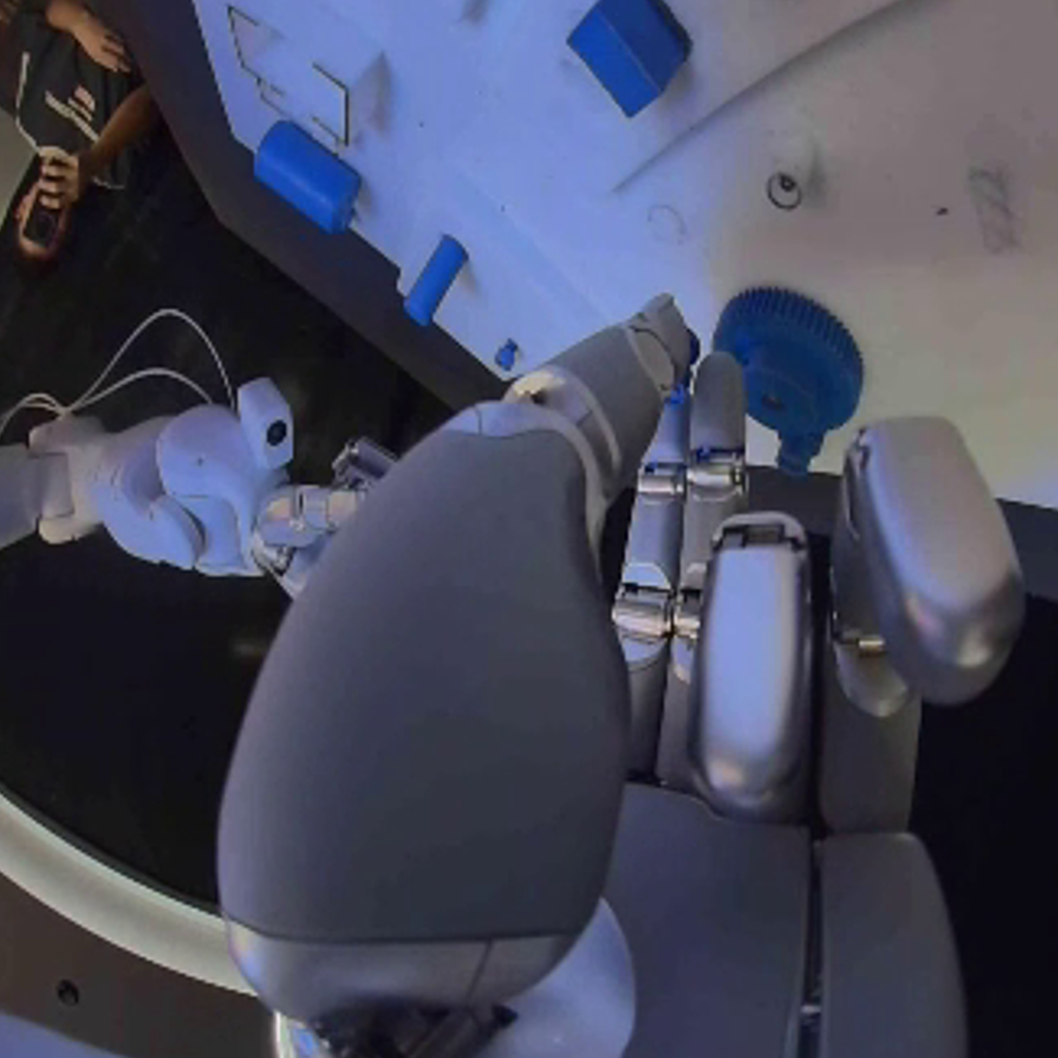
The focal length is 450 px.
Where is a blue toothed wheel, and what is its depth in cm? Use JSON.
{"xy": [776, 362], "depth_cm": 14.1}
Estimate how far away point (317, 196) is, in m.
0.199
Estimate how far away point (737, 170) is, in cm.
10.9
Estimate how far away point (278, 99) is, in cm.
15.1
